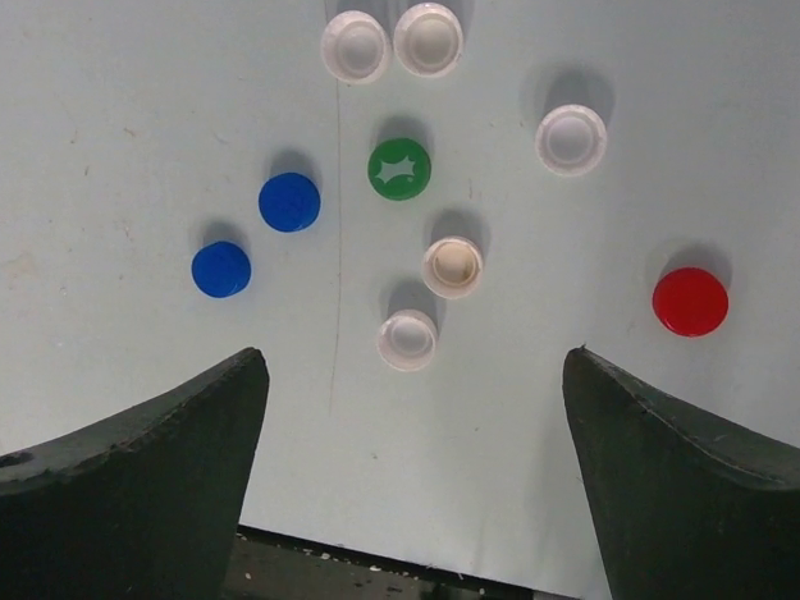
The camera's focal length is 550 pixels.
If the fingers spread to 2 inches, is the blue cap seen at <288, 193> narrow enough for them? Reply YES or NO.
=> YES
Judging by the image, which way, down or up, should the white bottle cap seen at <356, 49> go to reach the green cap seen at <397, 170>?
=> down
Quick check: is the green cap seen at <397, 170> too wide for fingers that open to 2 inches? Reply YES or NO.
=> NO
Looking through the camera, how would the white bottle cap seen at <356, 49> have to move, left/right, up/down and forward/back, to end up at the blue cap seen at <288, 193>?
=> 1.4 inches left; 2.6 inches down; 0.8 inches forward
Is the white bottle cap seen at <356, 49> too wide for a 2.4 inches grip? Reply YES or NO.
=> NO
